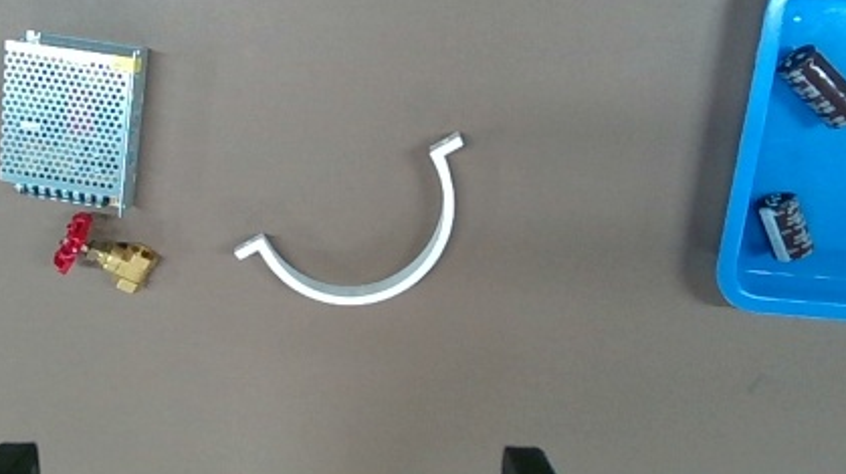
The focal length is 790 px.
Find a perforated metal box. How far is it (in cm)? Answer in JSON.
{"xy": [73, 89], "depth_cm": 58.7}
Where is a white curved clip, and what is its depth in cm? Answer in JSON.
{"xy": [396, 285], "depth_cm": 62.1}
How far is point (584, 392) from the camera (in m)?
0.655
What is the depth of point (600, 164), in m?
0.612
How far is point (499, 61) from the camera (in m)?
0.599
